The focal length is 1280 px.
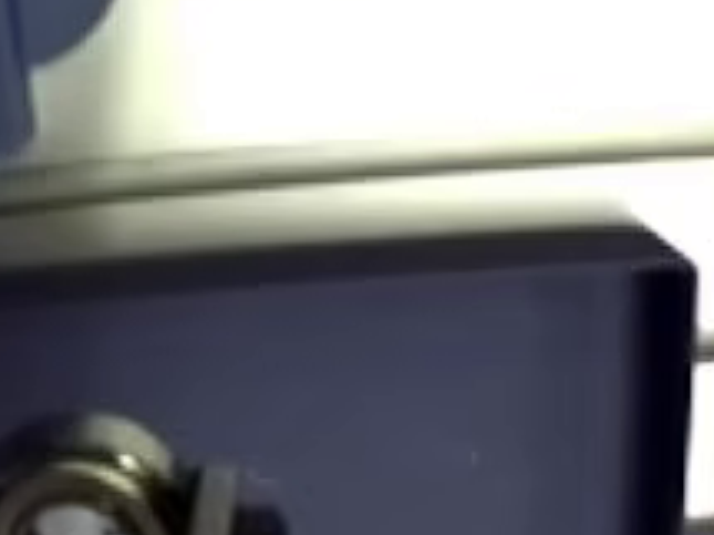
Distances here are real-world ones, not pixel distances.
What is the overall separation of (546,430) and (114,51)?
0.426ft

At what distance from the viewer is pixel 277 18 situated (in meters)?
0.265

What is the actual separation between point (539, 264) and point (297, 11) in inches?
2.87

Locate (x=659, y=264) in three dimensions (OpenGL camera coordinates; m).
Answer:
(0.062, 0.001, -0.257)

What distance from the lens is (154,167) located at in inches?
10.87

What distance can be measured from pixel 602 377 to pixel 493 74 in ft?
0.243

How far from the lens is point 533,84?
0.904ft

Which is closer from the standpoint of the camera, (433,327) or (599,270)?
(599,270)

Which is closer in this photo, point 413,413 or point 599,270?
point 599,270

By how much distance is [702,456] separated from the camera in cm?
30.6

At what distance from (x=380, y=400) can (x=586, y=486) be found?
2.19 inches

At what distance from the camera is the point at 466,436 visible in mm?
292

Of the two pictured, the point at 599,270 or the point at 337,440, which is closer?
the point at 599,270

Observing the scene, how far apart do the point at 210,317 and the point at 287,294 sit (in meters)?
0.031

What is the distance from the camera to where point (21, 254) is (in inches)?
10.79

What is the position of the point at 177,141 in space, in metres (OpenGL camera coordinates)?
(-0.038, 0.027, -0.270)

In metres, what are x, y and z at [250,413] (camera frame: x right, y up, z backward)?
(-0.024, -0.033, -0.283)

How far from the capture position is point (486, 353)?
0.940 feet

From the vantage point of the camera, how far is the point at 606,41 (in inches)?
10.83

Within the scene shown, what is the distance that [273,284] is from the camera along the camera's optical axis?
0.834ft

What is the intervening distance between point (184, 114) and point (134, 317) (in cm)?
4.5
